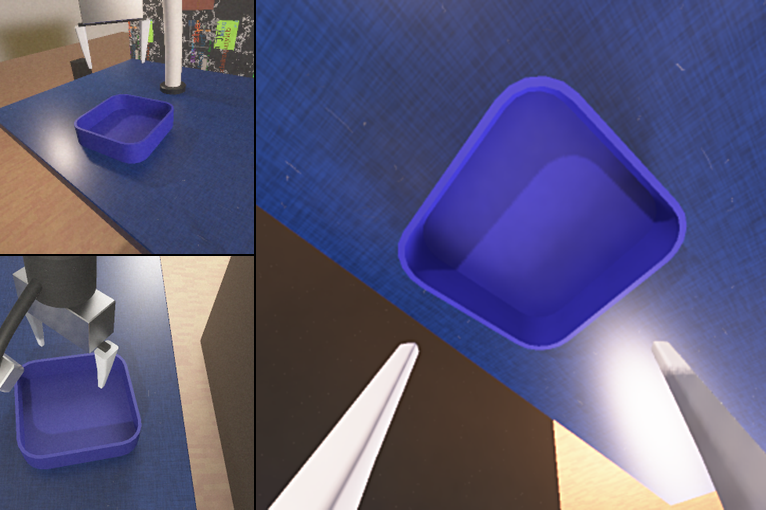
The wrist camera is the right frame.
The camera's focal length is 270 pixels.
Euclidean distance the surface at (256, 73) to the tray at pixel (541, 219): 10 in
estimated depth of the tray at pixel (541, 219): 11 in
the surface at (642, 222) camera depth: 10 in
